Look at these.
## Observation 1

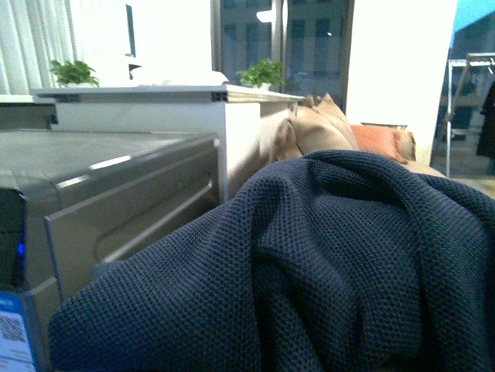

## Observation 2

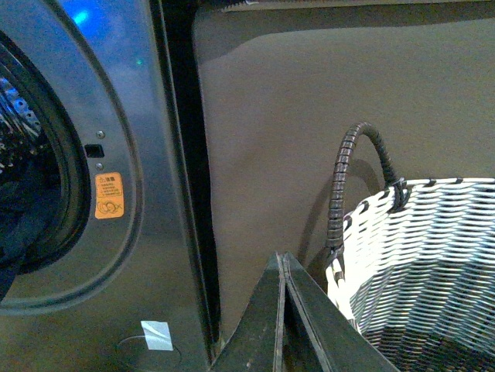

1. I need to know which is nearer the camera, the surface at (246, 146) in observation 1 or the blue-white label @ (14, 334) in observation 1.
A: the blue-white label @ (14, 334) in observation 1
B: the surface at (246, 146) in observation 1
A
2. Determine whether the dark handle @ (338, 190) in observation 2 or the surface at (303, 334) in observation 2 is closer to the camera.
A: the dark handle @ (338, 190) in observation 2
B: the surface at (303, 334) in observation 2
B
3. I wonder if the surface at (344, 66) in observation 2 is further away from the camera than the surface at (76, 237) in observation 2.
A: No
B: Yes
A
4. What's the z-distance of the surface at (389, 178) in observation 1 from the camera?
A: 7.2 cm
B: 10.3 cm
A
